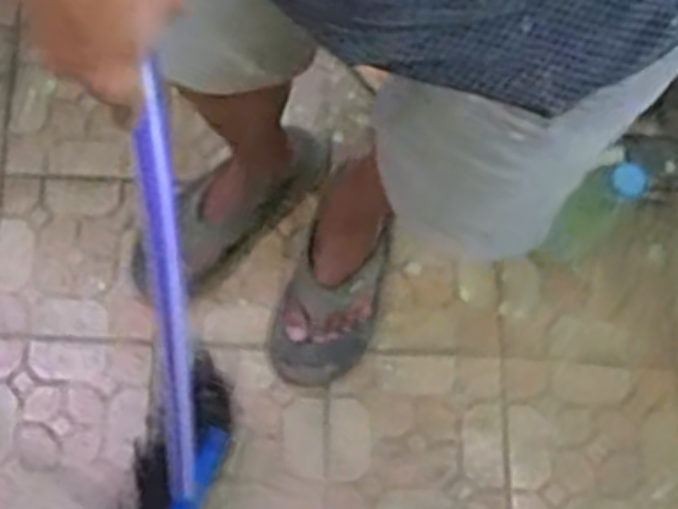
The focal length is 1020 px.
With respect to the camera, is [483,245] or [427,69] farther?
[483,245]

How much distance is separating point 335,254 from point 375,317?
0.101 metres

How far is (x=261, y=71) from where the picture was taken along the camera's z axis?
2.379 feet

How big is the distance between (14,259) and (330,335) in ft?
1.275

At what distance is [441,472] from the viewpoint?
3.875ft

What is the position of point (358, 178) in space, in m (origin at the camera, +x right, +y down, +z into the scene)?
(0.020, -0.087, 1.176)

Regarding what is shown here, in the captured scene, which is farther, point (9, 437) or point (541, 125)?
point (9, 437)

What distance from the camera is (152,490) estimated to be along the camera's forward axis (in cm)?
114.3

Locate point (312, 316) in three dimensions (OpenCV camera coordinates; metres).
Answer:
(-0.032, 0.069, 1.169)

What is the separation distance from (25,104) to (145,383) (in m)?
0.384

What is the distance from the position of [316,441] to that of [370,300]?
0.564 ft

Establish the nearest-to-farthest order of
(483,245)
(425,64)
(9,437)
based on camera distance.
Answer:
(425,64) < (483,245) < (9,437)

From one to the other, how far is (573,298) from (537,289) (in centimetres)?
4.4

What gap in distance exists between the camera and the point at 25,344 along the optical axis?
46.35 inches

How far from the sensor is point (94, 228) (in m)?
1.224

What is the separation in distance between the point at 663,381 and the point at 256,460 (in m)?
0.478

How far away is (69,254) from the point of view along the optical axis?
121.3 centimetres

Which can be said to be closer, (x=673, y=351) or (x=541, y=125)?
(x=541, y=125)

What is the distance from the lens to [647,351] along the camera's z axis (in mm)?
1257

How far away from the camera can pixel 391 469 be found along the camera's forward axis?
1178mm

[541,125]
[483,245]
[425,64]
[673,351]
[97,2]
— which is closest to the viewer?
[97,2]

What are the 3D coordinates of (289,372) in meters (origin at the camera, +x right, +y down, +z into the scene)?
(-0.057, 0.133, 1.169)

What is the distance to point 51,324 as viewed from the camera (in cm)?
118.9
